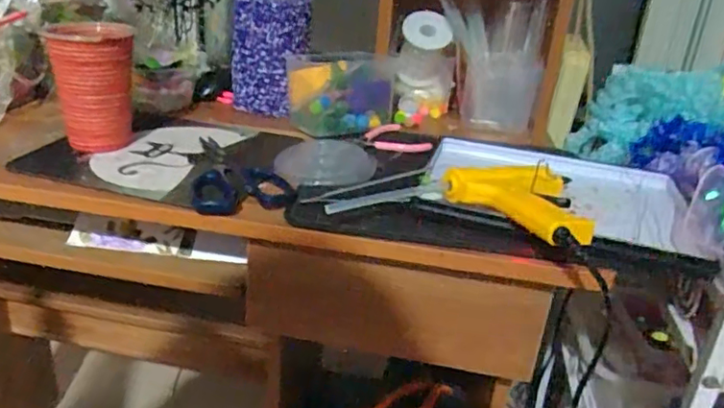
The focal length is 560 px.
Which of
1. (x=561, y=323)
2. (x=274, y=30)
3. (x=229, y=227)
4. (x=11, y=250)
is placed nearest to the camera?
(x=229, y=227)

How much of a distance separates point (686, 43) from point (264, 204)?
1.098 m

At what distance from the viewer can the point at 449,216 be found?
48.0cm

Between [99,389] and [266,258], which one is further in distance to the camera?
[99,389]

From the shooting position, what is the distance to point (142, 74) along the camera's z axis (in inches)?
27.04

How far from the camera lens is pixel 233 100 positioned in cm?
76.7

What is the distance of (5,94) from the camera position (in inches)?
24.84

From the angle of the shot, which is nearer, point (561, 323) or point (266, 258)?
point (266, 258)

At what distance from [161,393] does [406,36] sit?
970 millimetres

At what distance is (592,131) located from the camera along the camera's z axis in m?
0.751

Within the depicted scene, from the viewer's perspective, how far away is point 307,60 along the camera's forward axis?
697 millimetres

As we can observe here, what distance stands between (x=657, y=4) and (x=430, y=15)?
722 mm

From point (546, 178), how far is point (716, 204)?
133mm

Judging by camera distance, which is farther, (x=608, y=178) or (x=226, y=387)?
(x=226, y=387)

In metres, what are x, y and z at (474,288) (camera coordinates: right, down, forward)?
(0.096, 0.071, 0.492)

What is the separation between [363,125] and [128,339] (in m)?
0.585

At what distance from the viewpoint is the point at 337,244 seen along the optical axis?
46.7 centimetres

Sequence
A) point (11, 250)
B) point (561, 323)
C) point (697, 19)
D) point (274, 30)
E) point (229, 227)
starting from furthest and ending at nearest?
point (697, 19) > point (561, 323) > point (274, 30) > point (11, 250) > point (229, 227)

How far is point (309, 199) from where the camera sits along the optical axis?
1.625ft

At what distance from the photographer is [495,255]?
45.9 centimetres

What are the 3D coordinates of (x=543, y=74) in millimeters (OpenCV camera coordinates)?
(236, -171, 738)

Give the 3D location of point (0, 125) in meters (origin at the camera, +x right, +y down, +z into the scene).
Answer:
(-0.413, -0.089, 0.608)

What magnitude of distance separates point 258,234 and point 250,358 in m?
0.484
